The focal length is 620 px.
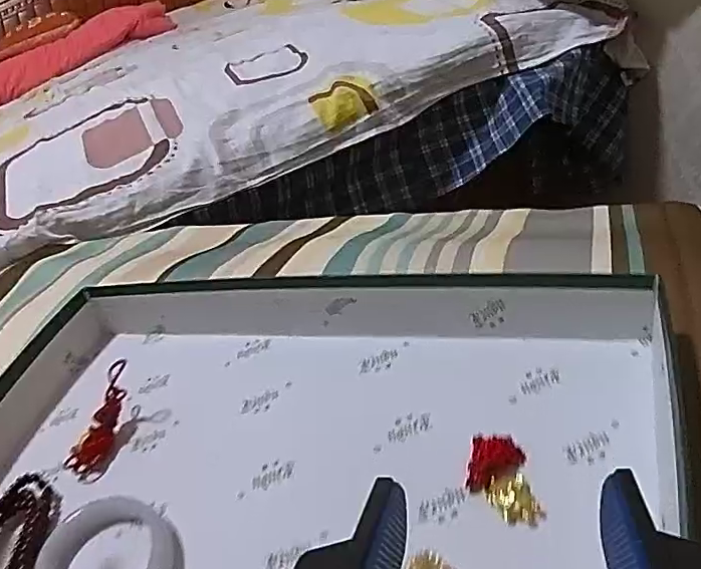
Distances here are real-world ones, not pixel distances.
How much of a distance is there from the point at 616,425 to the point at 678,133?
31.28 inches

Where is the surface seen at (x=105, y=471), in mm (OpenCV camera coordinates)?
(-123, 85, 273)

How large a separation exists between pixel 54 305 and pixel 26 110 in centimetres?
101.5

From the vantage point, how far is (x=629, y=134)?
0.94m

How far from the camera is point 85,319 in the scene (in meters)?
0.37

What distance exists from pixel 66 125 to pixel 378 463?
794mm

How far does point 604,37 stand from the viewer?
782mm

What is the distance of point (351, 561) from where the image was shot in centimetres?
8.9

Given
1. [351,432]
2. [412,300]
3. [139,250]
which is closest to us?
[351,432]

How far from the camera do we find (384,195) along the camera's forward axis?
82.1 cm

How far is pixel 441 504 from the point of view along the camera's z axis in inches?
8.35

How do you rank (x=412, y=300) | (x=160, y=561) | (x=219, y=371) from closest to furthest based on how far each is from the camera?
(x=160, y=561) → (x=412, y=300) → (x=219, y=371)

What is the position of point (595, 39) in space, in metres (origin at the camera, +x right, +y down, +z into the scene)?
(0.330, -0.361, 0.783)

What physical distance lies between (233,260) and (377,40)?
0.54 m

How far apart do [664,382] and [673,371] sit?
0.047 feet

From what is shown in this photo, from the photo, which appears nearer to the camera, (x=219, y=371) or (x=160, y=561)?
(x=160, y=561)

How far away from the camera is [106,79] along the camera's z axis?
1153 mm

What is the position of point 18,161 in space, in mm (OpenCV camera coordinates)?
(-466, -174, 749)

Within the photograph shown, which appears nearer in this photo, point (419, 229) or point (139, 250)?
point (419, 229)

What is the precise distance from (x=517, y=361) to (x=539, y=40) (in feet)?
2.21

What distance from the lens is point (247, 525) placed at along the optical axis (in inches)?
8.90

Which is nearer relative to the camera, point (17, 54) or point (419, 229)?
point (419, 229)

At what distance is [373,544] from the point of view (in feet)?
0.31
